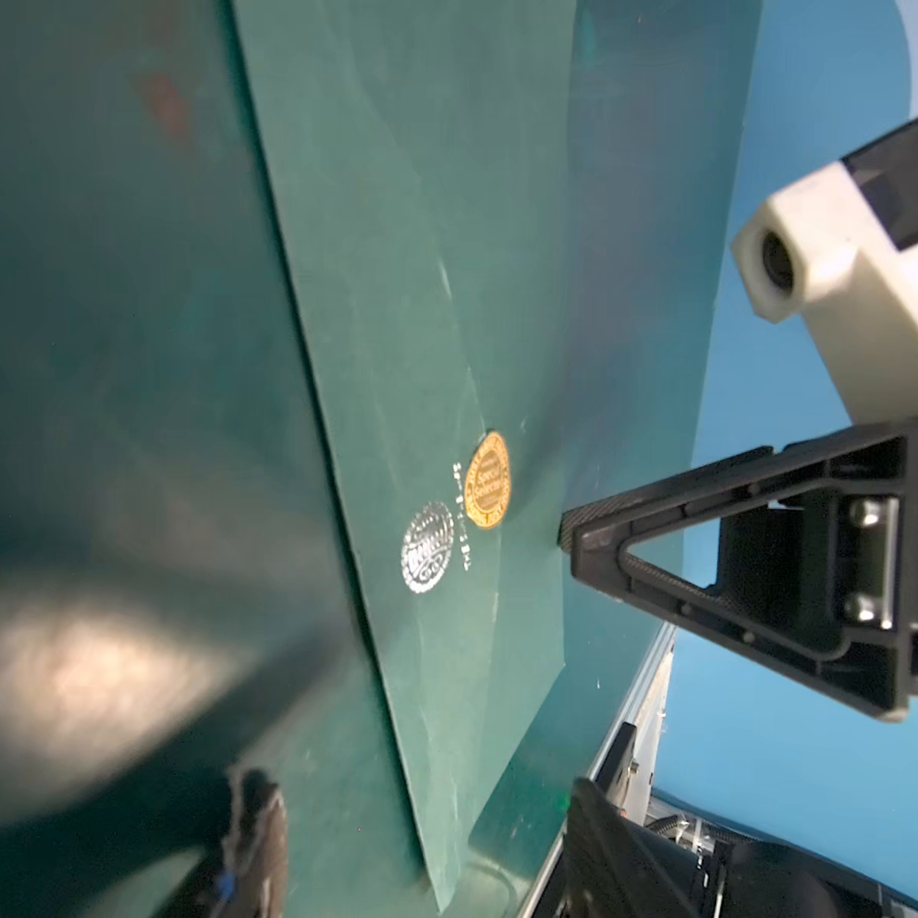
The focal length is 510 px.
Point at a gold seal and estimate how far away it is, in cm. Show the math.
Position in the image: (489, 476)
Opposite edges: (487, 435), (487, 528)
Span in the image = 528 - 435 = 93 px
True span ≈ 2.5 cm
Distance = focal length × true span / span in the image = 510 × 2.5 / 93 = 13.7 cm
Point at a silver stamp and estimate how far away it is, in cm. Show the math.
Position in the image: (432, 527)
Opposite edges: (420, 593), (433, 502)
Span in the image = √((433 - 420)² + (593 - 502)²) = 92 px
True span ≈ 2.1 cm
Distance = focal length × true span / span in the image = 510 × 2.1 / 92 = 11.6 cm
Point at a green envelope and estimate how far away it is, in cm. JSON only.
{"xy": [407, 100], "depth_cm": 8.7}
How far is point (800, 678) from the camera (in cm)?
13.7
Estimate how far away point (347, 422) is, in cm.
9.4
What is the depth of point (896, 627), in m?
0.122
